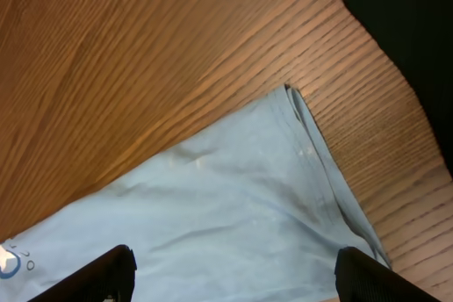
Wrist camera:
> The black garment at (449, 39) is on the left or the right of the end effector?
right
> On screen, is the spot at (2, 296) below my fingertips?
yes
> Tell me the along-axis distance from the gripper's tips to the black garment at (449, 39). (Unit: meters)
0.129 meters
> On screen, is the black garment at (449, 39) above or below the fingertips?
above
